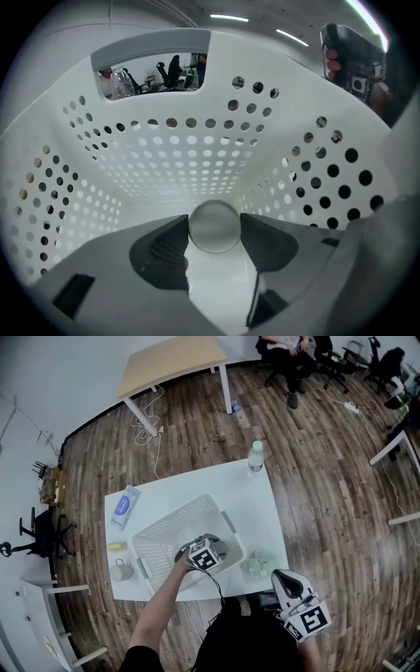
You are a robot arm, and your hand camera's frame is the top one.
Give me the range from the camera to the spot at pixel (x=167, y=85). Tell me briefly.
The spot at pixel (x=167, y=85) has a depth from the camera of 247.8 centimetres.
